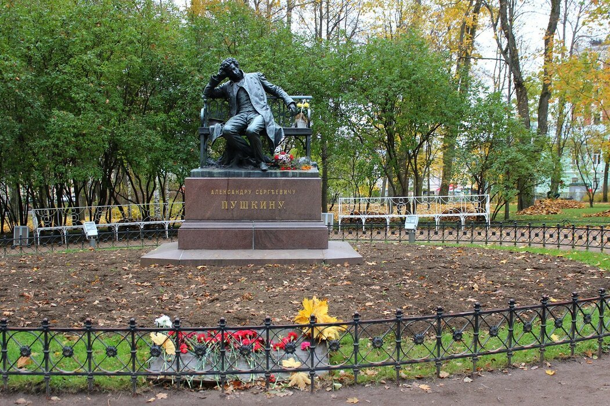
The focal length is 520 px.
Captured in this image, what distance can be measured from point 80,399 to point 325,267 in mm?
4799

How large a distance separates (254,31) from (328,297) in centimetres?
1412

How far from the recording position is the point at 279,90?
34.4 ft

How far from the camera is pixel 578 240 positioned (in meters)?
12.2

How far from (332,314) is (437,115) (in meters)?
14.1

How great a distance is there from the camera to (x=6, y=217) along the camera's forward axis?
26.5 meters

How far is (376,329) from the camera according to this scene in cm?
543

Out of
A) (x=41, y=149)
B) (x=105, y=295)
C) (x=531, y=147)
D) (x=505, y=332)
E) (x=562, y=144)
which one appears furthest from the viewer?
(x=562, y=144)

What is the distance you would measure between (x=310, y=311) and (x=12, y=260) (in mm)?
8011

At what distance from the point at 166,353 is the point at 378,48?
15.6 meters

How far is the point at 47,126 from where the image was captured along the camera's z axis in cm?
1491

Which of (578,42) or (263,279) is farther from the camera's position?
(578,42)

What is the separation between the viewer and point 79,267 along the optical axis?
344 inches

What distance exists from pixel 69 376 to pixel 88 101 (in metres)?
12.9

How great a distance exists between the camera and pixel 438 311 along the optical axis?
4414 mm

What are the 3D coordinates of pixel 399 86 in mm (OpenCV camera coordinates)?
(3203, -3985, 17547)

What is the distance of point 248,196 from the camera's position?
962 centimetres

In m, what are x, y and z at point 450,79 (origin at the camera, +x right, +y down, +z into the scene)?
(5.40, -4.61, 19.16)

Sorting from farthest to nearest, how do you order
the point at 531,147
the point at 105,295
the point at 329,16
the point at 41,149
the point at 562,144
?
the point at 562,144
the point at 329,16
the point at 531,147
the point at 41,149
the point at 105,295

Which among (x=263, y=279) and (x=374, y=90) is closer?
(x=263, y=279)

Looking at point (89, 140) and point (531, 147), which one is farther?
point (531, 147)

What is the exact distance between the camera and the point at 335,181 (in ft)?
88.5

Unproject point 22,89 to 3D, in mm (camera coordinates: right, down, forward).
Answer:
(-7929, -3206, 14477)
